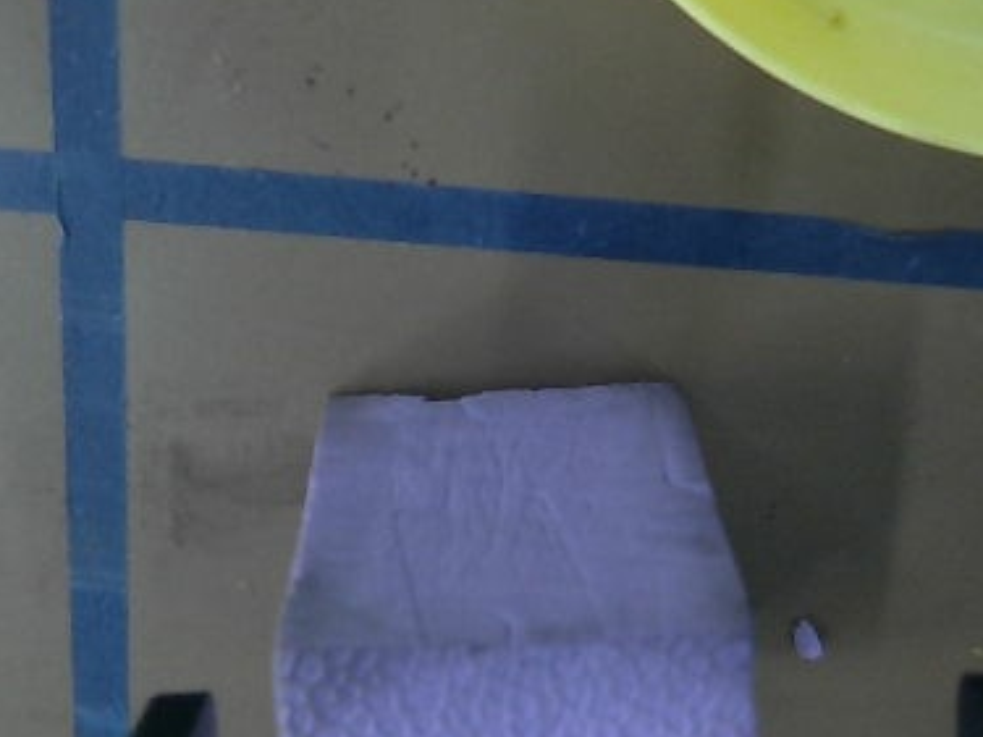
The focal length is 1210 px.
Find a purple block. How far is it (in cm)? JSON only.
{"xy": [522, 651], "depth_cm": 14.1}
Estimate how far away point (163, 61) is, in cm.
17.8
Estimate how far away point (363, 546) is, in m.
0.158
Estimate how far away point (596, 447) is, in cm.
18.0
